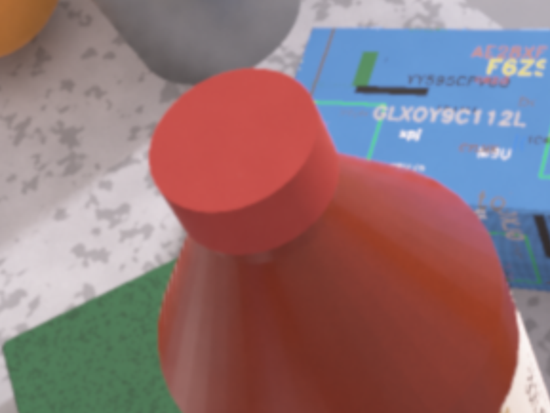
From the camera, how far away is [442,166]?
0.399 meters

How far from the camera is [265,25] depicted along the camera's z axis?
0.490 meters

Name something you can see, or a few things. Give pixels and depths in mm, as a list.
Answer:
- bottle [366, 381]: 256 mm

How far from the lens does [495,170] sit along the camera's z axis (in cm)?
39.3

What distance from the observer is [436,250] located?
26.4 cm

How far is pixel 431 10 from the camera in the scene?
491 mm
